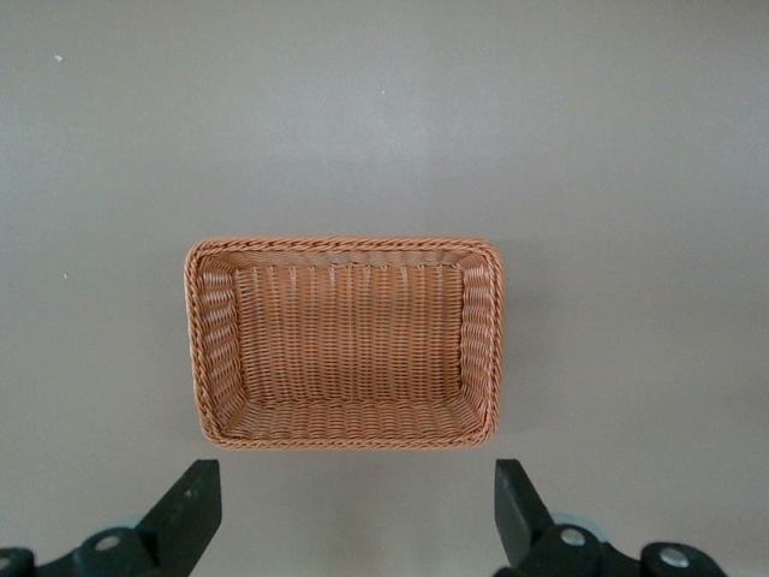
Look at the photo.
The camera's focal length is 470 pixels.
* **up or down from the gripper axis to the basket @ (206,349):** Down.
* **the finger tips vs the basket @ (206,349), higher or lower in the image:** Lower.
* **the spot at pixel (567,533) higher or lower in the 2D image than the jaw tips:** Lower.
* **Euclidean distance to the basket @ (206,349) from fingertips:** 41 cm.
